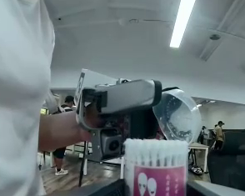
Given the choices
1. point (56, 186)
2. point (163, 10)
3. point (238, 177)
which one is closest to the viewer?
point (238, 177)

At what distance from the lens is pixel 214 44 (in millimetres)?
2716

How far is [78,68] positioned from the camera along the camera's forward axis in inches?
173.45

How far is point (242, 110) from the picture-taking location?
4.067 meters

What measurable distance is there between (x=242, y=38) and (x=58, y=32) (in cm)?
493.3

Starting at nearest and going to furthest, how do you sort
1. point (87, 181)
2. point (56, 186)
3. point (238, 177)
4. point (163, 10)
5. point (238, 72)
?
1. point (238, 177)
2. point (56, 186)
3. point (87, 181)
4. point (163, 10)
5. point (238, 72)

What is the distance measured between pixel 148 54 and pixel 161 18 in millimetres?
1281

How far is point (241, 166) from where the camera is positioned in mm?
569

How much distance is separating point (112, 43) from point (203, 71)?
3100 millimetres

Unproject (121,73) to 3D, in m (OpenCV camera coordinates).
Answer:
(-0.022, -0.742, 3.971)

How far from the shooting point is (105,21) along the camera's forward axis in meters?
2.697

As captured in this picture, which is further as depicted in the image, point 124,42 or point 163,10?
point 124,42

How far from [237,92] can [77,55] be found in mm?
5570

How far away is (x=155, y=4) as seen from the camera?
2.472 meters

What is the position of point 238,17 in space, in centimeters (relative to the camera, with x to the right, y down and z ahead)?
(218.7, -182.5, 171.8)

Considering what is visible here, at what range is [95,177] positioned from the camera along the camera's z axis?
92.28 inches

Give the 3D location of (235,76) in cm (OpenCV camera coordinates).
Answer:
(364.0, -90.3, 313.9)

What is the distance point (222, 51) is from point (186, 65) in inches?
47.64

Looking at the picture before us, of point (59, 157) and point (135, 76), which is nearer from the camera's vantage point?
point (59, 157)

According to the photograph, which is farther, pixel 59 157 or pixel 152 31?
pixel 152 31

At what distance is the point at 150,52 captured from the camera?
392.3 centimetres

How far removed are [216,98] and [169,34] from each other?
2.334 m

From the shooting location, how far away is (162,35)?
10.965 ft
